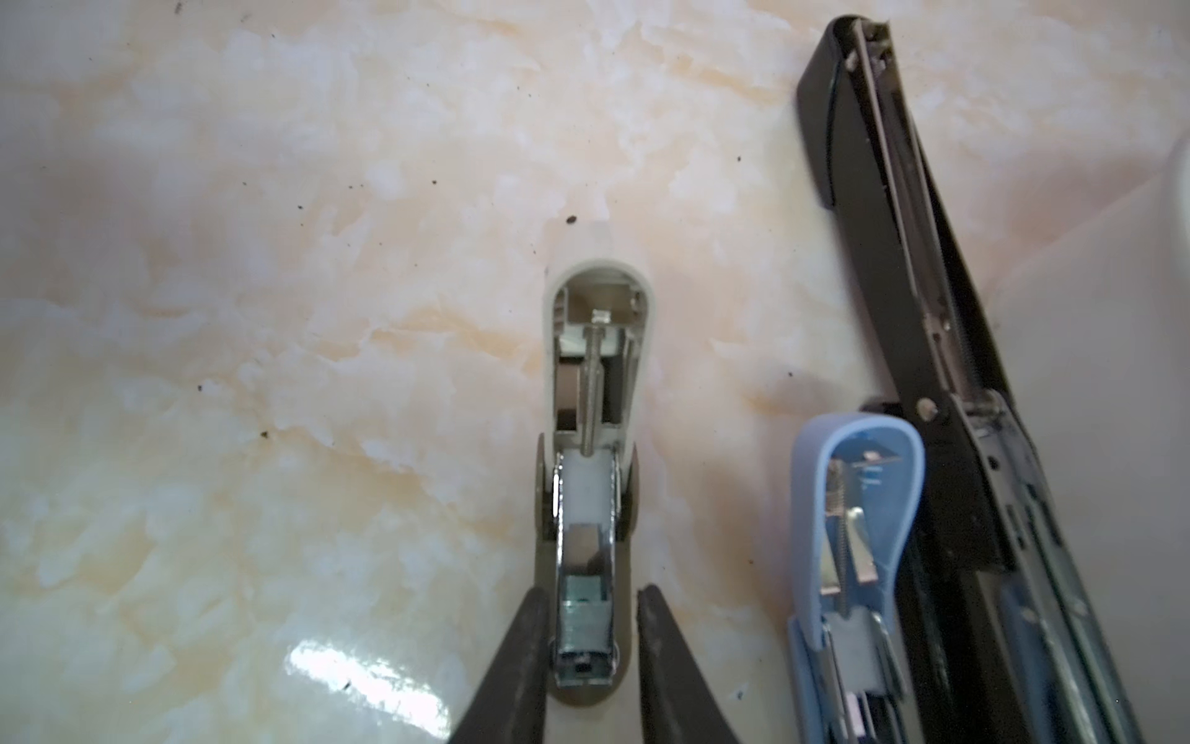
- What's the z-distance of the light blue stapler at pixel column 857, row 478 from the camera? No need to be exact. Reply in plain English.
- Looks like 106 mm.
